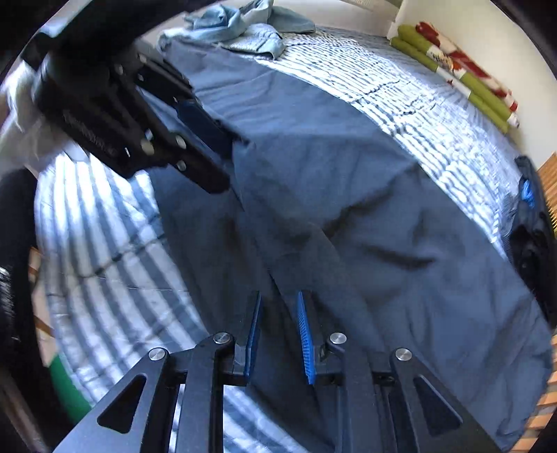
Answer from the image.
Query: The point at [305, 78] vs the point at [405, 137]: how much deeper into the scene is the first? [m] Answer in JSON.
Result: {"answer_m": 0.05}
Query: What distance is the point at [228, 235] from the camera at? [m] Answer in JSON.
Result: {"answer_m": 0.16}
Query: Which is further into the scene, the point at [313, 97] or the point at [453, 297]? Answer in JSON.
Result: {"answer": "point at [313, 97]"}
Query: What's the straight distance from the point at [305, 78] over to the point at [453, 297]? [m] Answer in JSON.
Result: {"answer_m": 0.36}
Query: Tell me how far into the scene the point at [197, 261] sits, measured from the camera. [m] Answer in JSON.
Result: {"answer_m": 0.15}
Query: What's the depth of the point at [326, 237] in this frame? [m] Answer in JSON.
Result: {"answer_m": 0.15}
